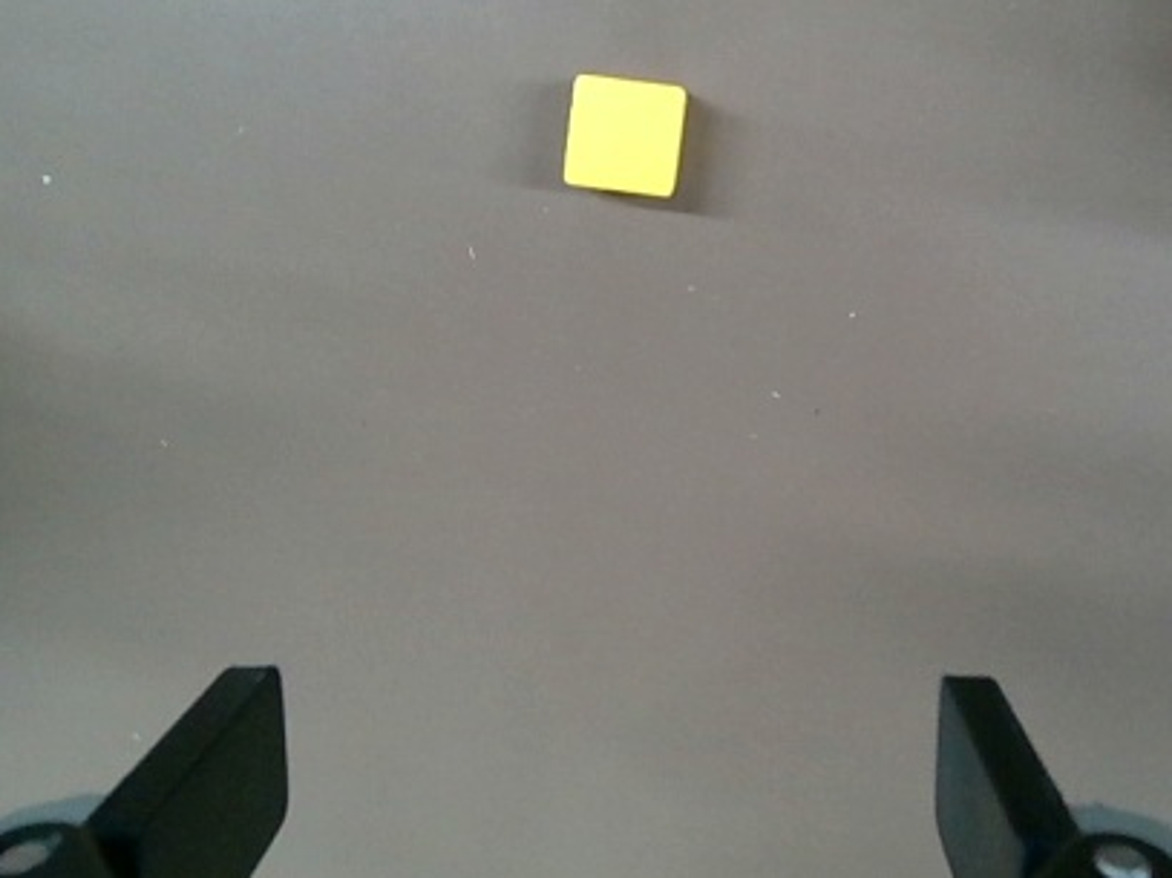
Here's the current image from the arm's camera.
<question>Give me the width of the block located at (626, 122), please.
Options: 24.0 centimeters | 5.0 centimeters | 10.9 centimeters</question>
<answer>5.0 centimeters</answer>
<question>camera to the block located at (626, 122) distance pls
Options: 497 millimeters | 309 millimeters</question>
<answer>497 millimeters</answer>
